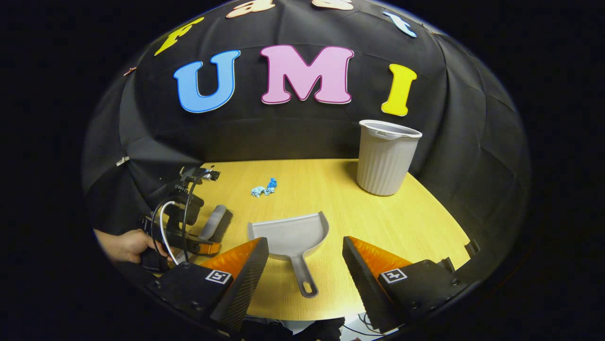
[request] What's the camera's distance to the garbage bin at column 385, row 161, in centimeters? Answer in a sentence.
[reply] From the viewpoint of this photo, the garbage bin at column 385, row 161 is 40.3 cm away.
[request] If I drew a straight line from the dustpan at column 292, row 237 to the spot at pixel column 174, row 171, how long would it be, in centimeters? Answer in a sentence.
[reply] Between the dustpan at column 292, row 237 and the spot at pixel column 174, row 171, the distance is 76.5 cm.
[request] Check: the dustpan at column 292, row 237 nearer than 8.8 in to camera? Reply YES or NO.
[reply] NO.
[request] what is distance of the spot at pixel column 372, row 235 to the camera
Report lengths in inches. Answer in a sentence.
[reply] The camera is separated from the spot at pixel column 372, row 235 by 13.3 in.
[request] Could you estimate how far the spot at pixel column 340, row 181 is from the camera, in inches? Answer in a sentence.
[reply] The spot at pixel column 340, row 181 sits 22.7 in from the camera.
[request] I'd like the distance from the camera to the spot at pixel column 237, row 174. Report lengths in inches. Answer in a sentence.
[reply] Seen from the camera, the spot at pixel column 237, row 174 lies at a depth of 24.8 in.
